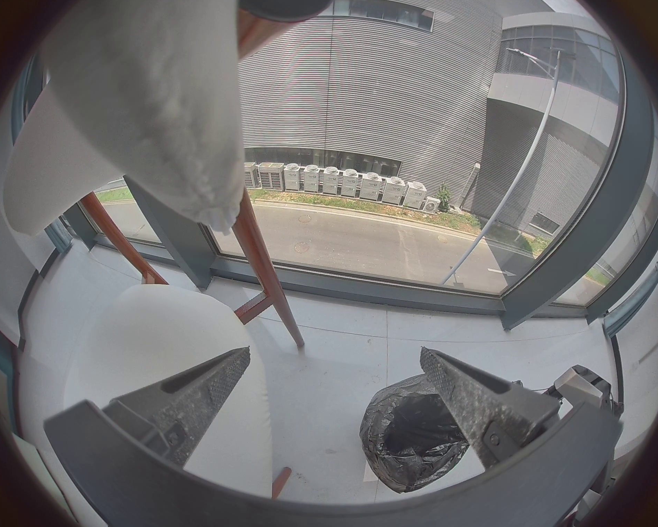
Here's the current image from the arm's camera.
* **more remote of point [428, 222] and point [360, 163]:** point [428, 222]
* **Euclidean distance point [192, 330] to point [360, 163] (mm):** 467
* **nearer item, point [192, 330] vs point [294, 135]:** point [192, 330]
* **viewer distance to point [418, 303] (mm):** 680
